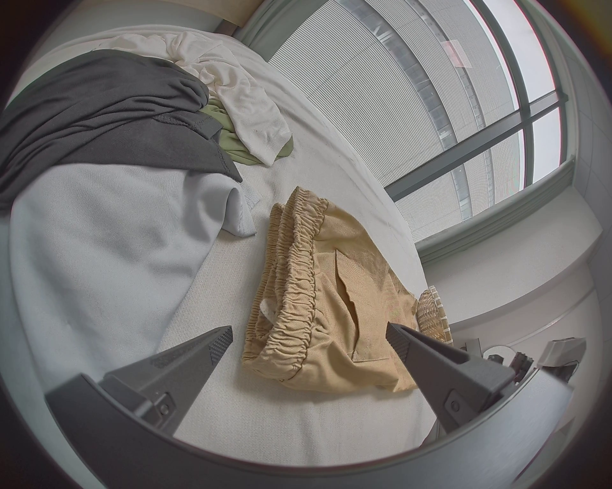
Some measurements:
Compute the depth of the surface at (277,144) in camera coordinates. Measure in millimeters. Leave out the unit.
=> 231
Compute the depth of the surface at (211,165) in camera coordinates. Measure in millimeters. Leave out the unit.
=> 116
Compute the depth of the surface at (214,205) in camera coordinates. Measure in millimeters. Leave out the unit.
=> 112
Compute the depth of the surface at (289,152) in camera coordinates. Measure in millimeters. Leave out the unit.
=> 273
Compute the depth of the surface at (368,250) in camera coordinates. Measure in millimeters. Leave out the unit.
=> 241
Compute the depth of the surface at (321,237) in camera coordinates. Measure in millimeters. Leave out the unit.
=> 151
